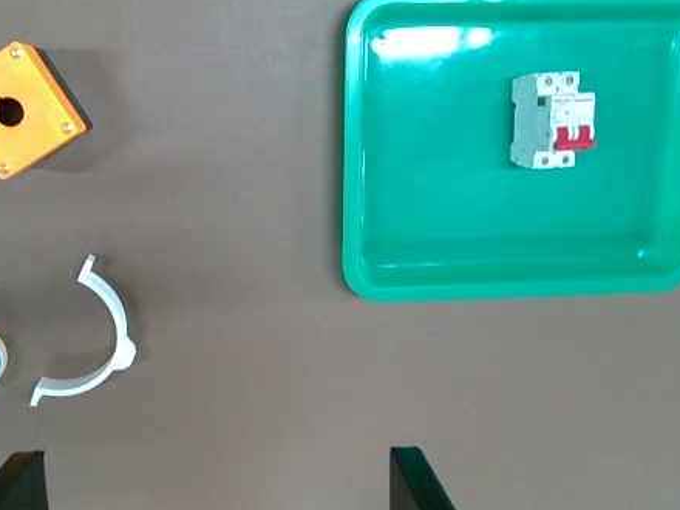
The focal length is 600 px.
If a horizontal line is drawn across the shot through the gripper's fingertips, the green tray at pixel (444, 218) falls above it.
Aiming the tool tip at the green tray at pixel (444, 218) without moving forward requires 7.3 inches right and 1.5 inches up.
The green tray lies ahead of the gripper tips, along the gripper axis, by 15.3 inches.
